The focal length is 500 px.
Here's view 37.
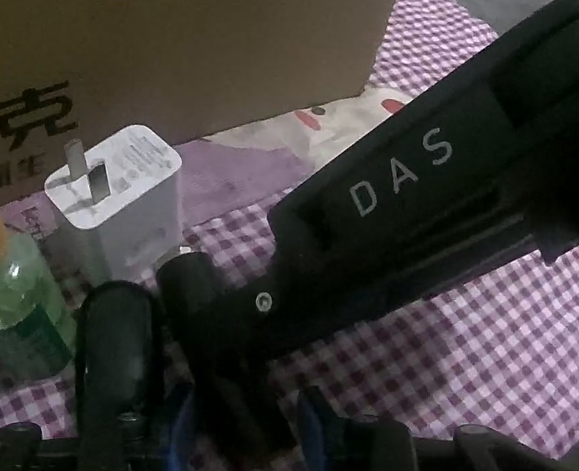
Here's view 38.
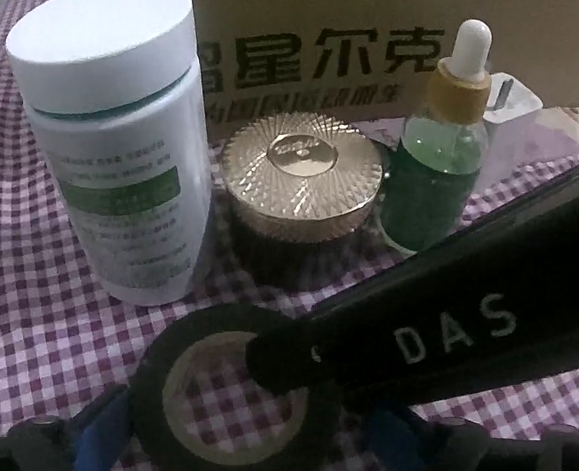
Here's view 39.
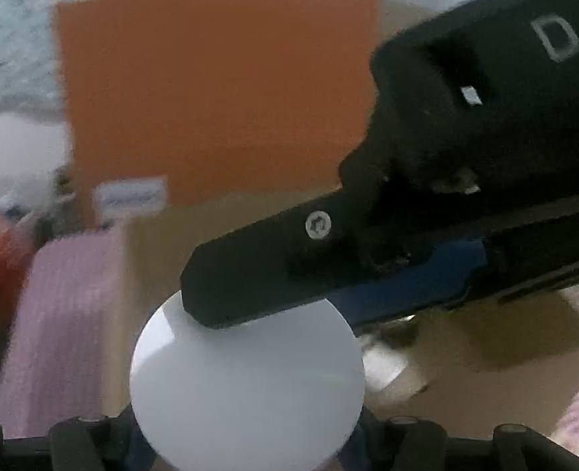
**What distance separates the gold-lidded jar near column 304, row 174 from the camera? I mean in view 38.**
Roughly 6.4 inches from the viewpoint.

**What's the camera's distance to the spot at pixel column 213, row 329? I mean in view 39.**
The depth is 4.0 inches.

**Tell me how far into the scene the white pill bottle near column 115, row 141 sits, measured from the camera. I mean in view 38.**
I'd say 4.6 inches.

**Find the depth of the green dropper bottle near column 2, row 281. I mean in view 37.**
Roughly 4.3 inches.

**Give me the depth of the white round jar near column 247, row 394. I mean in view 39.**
Approximately 3.8 inches.

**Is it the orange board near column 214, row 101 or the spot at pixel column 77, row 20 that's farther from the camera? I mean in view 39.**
That would be the orange board near column 214, row 101.

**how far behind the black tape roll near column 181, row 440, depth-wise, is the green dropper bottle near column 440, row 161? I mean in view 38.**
1.1 inches more distance.

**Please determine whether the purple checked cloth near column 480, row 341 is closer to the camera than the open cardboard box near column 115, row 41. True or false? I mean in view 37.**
false

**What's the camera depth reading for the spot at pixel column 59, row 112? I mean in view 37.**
About 6.7 inches.

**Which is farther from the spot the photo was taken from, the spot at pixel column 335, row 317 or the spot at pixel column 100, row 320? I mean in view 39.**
The spot at pixel column 100, row 320, by depth.

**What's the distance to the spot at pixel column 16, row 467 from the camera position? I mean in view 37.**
2.9 inches or so.

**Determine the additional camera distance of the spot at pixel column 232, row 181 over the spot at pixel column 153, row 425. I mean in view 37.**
4.3 inches farther.

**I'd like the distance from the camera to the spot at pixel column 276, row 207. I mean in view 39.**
Close to 16.0 inches.

